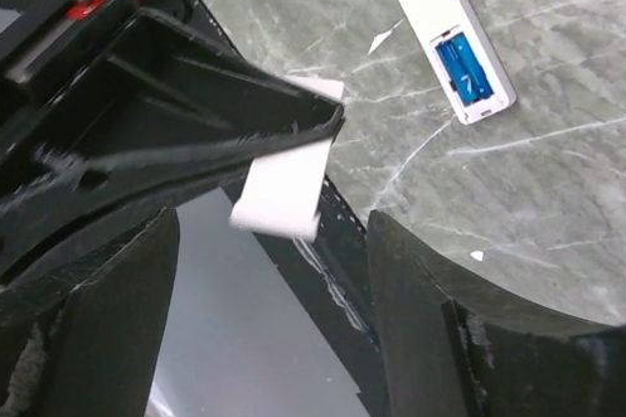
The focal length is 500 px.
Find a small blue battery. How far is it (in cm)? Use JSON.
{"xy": [467, 74], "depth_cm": 32.2}
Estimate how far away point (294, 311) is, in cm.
50.8
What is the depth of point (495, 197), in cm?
35.2
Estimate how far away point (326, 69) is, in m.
0.409
